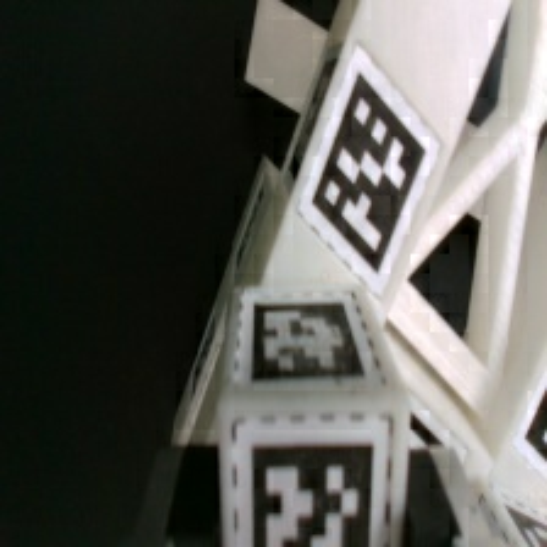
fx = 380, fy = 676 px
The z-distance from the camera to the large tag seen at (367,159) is 92 mm.
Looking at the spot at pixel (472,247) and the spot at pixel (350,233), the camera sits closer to the spot at pixel (350,233).
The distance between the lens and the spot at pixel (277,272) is 95 mm.
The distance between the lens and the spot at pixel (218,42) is 179 mm.
